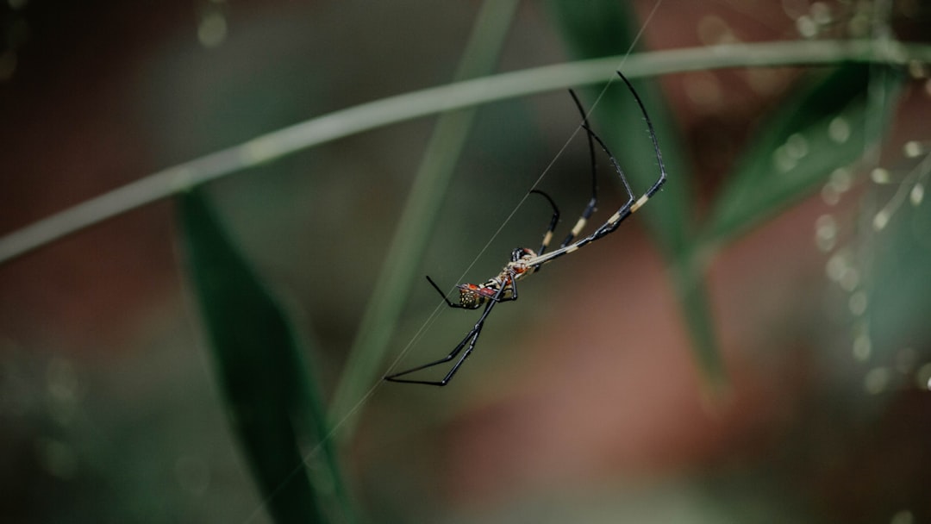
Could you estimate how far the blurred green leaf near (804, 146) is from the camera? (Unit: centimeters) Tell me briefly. The z-distance from the camera to the blurred green leaf near (804, 146) is 29.7 cm.
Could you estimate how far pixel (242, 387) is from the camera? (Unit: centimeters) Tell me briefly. The z-distance from the camera to pixel (242, 387) is 27.7 cm.
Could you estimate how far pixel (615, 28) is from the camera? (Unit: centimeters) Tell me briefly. The z-distance from the camera to pixel (615, 28) is 28.5 cm.
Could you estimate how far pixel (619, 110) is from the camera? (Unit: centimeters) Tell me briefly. The z-distance from the camera to pixel (619, 110) is 29.8 cm.
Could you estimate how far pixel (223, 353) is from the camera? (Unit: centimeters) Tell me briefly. The z-distance from the camera to pixel (223, 353) is 27.8 cm.
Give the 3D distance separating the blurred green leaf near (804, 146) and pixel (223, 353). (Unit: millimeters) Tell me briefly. The Euclidean distance from the blurred green leaf near (804, 146) to pixel (223, 353) measures 159 mm.
